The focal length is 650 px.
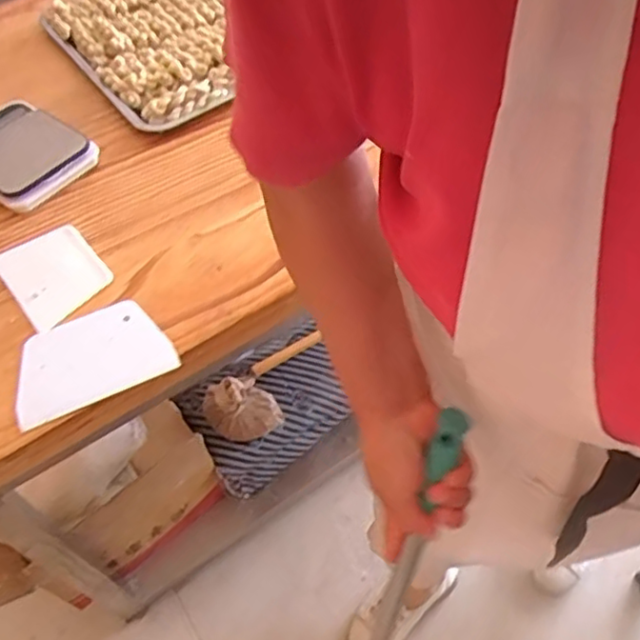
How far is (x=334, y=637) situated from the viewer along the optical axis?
43.97 inches

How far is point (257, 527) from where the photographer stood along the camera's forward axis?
1.18 metres

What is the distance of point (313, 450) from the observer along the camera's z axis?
1.22m

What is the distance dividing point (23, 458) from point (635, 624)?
3.357ft

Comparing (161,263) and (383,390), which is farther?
(161,263)

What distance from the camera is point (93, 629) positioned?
3.709 ft

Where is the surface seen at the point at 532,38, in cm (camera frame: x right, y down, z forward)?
(5.9, -7.9, 17.7)

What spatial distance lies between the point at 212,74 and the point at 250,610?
2.957ft

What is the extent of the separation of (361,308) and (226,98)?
0.50m

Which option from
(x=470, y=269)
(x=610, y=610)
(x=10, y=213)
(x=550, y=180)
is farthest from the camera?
(x=610, y=610)

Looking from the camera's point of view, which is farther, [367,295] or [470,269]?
[367,295]

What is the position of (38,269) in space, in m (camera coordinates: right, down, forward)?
(-0.308, -0.056, 0.713)

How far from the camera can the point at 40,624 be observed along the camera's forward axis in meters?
1.13

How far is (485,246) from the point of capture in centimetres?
22.9

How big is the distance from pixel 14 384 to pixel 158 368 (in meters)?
0.14

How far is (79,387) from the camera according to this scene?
2.091ft

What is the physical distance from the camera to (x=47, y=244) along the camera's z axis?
2.386ft

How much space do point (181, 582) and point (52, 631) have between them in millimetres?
227

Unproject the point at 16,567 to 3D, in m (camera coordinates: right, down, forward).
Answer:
(-0.447, 0.364, 0.972)

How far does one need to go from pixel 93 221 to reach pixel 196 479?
1.616ft

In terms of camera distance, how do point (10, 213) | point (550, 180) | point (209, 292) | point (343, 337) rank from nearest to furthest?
point (550, 180) < point (343, 337) < point (209, 292) < point (10, 213)

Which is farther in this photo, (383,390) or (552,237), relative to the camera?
(383,390)

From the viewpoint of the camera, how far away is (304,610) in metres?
1.16
